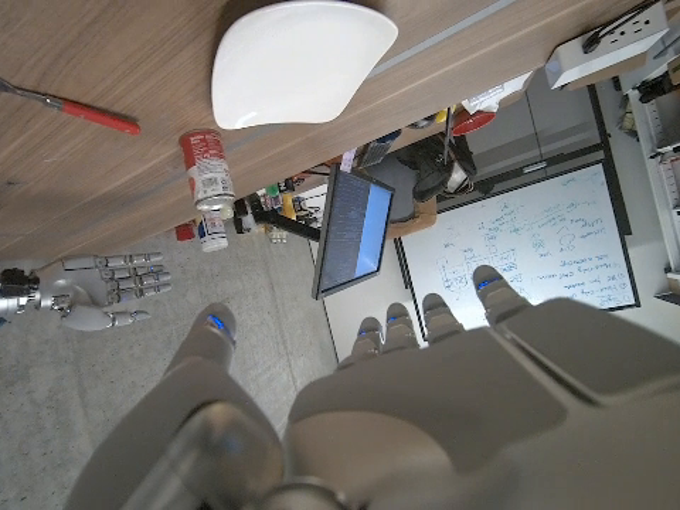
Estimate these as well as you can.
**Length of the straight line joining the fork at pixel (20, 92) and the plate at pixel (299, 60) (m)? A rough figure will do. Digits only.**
0.3

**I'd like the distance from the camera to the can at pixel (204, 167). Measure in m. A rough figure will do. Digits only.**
0.5

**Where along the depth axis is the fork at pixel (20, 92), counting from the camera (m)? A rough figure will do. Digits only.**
0.3

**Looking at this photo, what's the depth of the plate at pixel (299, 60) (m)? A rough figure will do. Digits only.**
0.4

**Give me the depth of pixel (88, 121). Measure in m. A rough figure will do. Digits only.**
0.4

